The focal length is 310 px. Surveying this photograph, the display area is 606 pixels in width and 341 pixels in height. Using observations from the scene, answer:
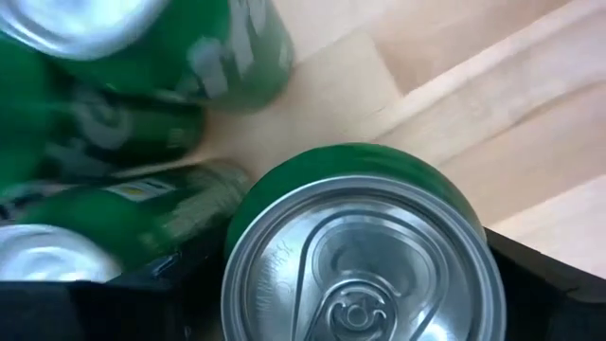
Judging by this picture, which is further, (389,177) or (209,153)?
(209,153)

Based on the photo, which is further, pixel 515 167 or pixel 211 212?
pixel 515 167

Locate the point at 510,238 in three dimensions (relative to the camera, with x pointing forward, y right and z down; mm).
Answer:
(186, 126, 39)

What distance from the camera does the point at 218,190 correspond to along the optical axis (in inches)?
5.76

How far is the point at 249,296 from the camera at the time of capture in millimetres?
73

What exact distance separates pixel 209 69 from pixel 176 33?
1.8cm

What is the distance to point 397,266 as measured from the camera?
0.228 feet

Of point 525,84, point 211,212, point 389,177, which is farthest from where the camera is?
point 525,84

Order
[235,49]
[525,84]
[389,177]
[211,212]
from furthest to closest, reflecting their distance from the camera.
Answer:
1. [525,84]
2. [211,212]
3. [235,49]
4. [389,177]

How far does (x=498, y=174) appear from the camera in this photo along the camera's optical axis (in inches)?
7.17

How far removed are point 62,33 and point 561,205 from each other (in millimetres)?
242

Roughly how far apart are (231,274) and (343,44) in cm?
15.6

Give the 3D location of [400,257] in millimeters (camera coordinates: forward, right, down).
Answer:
(69, 21, 19)

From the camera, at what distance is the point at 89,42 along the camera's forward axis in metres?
0.073

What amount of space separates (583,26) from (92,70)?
231 millimetres

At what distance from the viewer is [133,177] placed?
0.390 ft

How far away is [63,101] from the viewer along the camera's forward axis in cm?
9.6

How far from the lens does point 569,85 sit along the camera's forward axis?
17.0cm

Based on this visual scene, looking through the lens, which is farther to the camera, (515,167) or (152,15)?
(515,167)

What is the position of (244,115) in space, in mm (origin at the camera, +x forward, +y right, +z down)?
(194, -38, -37)

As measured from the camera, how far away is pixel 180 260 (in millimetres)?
69

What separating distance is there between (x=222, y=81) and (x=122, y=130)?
5.0 centimetres
